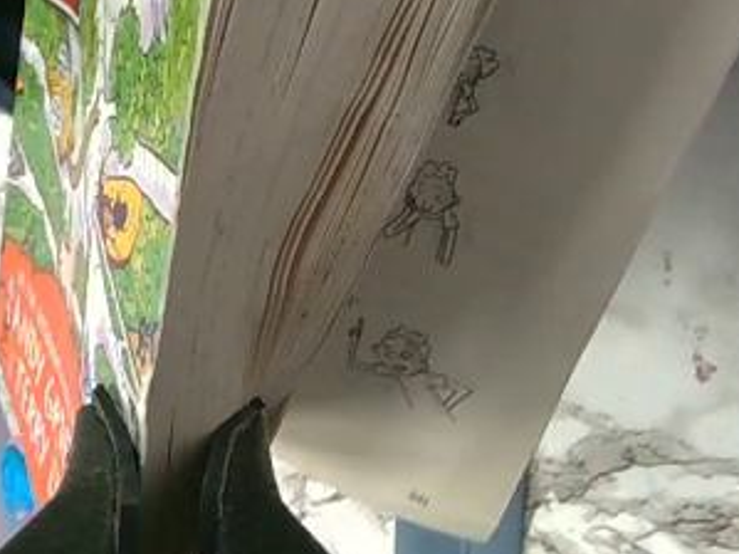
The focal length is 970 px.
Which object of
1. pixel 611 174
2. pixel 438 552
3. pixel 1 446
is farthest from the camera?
pixel 1 446

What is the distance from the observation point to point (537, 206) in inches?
6.52

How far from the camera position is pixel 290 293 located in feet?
0.41

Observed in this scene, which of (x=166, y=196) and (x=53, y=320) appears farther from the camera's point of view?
(x=53, y=320)

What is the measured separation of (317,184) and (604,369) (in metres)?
0.21

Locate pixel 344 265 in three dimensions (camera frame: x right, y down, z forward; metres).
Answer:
(-0.004, -0.001, 0.129)

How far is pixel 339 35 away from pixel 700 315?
0.648 feet

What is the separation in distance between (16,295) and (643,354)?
18.4 cm

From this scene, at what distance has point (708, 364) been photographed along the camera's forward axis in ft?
0.93

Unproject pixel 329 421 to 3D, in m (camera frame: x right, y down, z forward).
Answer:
(-0.008, 0.027, 0.183)

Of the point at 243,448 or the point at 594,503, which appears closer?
the point at 243,448

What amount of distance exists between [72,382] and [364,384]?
0.05 m

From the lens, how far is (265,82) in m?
0.11

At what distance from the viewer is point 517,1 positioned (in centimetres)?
15.1

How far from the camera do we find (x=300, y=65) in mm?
109

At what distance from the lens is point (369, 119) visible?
0.12 meters

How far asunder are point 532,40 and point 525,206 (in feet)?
0.09

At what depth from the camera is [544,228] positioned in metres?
0.17

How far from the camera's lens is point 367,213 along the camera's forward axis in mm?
127

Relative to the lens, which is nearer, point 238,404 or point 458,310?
point 238,404

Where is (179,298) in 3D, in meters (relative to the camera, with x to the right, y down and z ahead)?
(-0.023, 0.002, 0.114)

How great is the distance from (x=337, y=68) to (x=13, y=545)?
6.3cm

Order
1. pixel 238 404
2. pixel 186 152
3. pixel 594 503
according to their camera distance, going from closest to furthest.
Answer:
pixel 186 152 → pixel 238 404 → pixel 594 503
